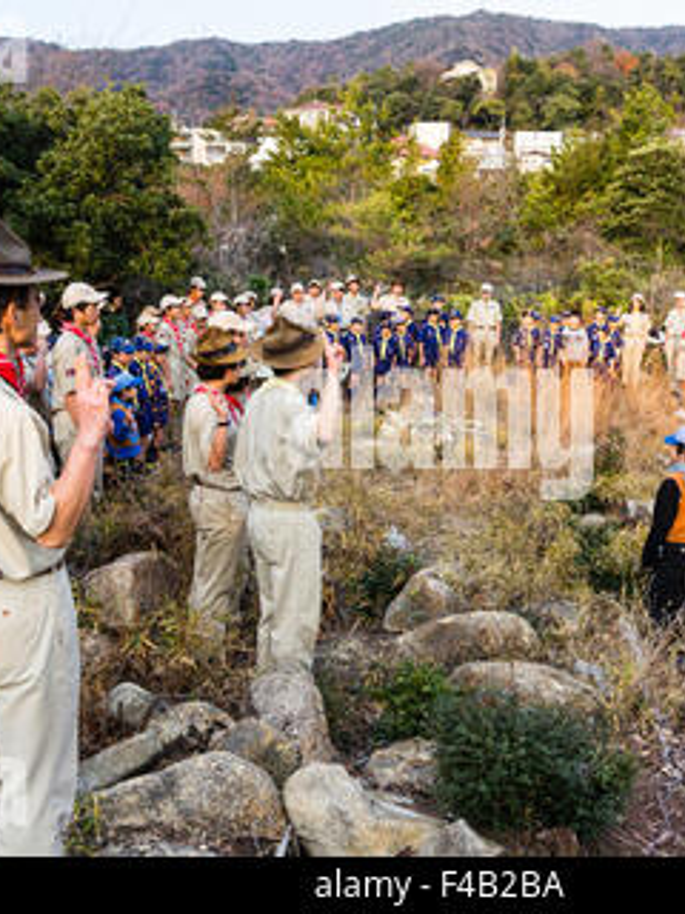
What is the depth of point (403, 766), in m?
3.53
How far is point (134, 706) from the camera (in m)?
3.79
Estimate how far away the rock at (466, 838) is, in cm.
272.7
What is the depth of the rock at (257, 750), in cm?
339.0
